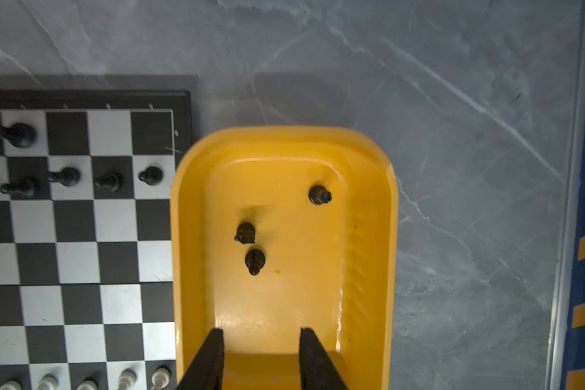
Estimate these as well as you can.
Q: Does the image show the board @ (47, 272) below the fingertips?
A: no
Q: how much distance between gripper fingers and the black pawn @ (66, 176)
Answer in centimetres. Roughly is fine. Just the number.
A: 20
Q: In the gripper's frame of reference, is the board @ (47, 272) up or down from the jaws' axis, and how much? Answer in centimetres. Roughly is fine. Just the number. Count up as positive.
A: -7
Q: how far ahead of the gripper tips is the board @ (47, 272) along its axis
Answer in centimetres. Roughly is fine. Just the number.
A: 11
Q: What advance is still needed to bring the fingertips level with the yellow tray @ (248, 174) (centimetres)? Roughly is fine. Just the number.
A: 16
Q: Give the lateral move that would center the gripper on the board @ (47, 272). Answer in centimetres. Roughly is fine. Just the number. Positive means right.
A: -19
